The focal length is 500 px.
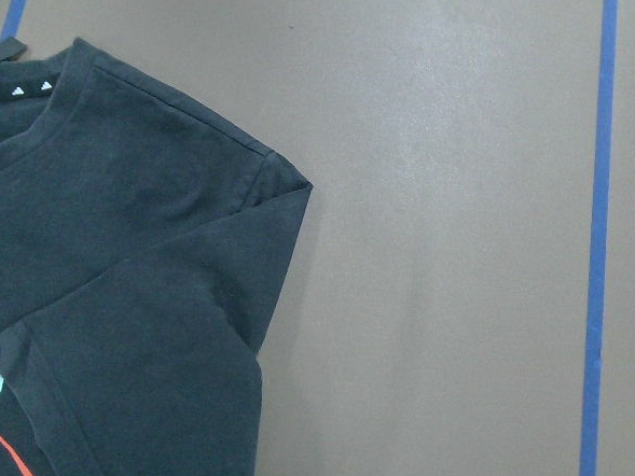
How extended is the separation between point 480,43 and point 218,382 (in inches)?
10.92

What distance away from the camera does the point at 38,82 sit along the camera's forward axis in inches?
12.80

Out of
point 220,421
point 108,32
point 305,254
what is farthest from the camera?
point 108,32

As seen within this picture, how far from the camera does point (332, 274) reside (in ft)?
1.012

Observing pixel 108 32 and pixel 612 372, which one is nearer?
pixel 612 372

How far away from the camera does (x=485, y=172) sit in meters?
0.321

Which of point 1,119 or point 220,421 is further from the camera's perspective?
point 1,119

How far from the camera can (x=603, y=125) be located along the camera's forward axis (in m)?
0.328

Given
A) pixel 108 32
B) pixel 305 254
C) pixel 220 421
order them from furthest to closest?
pixel 108 32 → pixel 305 254 → pixel 220 421

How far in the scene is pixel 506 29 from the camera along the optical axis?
1.116 ft

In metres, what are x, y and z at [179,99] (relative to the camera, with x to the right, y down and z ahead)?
(-0.088, -0.089, 0.321)

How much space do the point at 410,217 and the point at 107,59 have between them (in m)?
0.219

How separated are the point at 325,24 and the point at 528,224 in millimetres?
189

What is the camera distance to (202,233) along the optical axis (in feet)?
1.011

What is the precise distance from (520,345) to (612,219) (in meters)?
0.102

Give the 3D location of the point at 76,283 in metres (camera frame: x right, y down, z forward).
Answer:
(-0.147, 0.028, 0.305)

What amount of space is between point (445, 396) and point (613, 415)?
0.333ft

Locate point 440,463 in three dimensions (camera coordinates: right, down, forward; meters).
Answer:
(0.072, 0.132, 0.288)

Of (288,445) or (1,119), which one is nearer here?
(288,445)

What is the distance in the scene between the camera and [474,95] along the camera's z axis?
1.086ft

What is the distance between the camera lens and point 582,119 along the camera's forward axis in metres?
0.329

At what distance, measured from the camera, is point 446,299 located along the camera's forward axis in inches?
12.05

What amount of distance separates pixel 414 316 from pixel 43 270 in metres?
0.228
